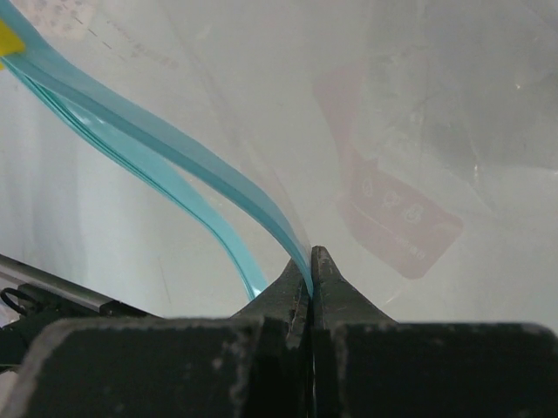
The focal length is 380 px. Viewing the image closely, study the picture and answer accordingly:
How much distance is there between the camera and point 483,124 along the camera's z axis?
245 mm

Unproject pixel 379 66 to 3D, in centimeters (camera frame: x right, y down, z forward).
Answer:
(7.6, -10.6, 27.4)

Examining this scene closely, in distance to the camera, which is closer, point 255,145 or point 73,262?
point 255,145

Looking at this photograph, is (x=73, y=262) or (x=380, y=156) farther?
(x=73, y=262)

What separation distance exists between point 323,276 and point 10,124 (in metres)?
0.559

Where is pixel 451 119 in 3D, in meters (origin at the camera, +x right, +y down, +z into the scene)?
(0.122, -0.063, 0.255)

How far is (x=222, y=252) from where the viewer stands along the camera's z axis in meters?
0.375

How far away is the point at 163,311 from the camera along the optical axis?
434 mm

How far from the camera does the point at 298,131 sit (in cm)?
31.5

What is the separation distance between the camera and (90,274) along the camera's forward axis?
1.596 ft

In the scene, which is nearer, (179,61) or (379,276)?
(379,276)

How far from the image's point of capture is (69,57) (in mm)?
439

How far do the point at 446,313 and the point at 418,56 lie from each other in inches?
7.64

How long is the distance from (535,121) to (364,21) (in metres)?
0.140

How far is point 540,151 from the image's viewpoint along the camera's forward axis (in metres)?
0.231

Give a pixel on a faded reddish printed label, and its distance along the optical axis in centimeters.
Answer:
(394, 219), 28.6 centimeters

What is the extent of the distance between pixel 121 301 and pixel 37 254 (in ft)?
0.538

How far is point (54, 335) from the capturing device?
0.038 m
